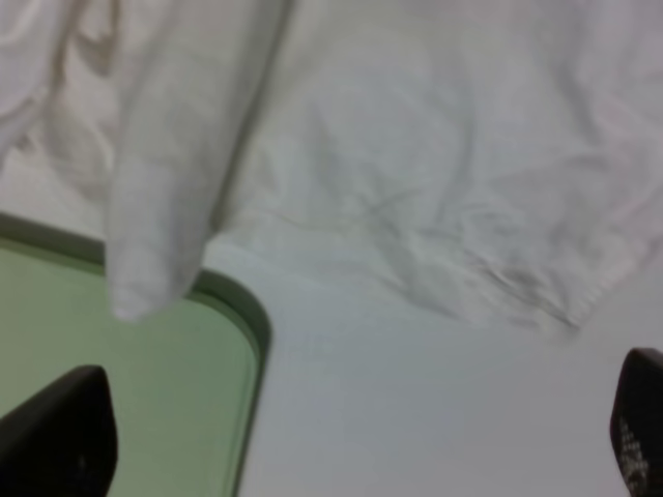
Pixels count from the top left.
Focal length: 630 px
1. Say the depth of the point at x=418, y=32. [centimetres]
Approximately 22.2 centimetres
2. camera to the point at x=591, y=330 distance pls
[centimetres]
Approximately 28.2 centimetres
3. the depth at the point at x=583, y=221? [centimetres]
Approximately 25.3 centimetres
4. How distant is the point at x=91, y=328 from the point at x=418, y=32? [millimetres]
Approximately 218 millimetres
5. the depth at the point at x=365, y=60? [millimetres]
Approximately 230 millimetres
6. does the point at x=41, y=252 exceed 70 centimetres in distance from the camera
No
